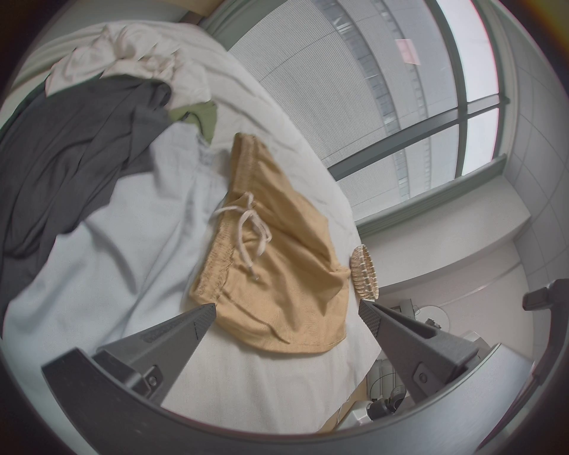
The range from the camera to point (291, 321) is 10 inches.
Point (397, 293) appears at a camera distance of 74 inches.
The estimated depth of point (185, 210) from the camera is 6 inches.
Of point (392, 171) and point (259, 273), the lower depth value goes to point (259, 273).
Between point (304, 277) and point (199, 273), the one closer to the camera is point (199, 273).
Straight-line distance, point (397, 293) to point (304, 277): 96 inches.
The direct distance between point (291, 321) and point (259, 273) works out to 4 inches.
